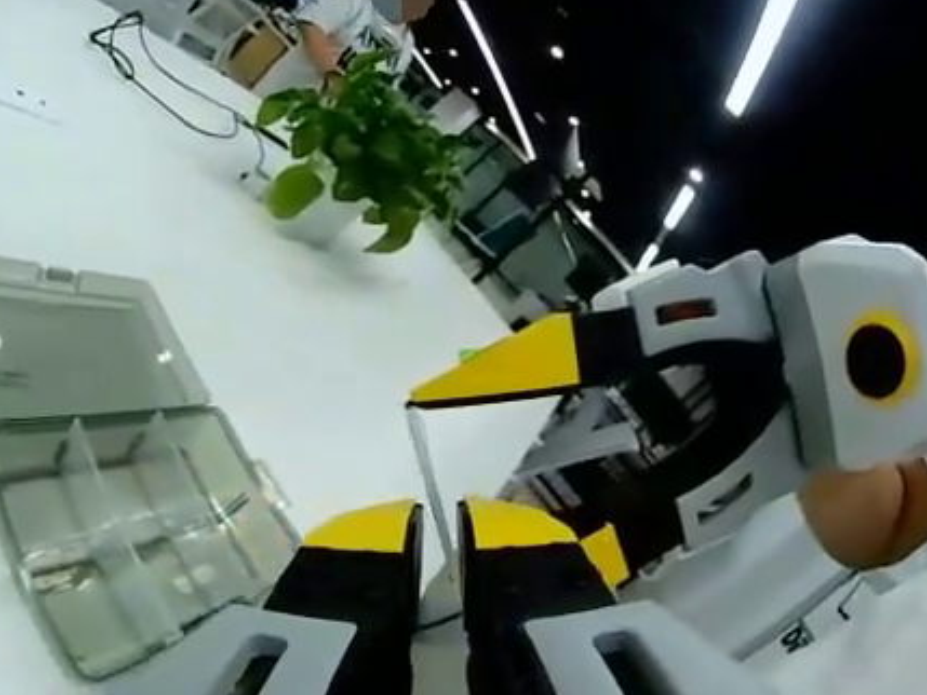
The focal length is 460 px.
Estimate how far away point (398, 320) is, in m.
0.80
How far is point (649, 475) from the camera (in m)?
0.13
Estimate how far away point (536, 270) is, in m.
5.27
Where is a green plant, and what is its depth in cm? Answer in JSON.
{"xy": [361, 141], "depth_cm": 61.7}
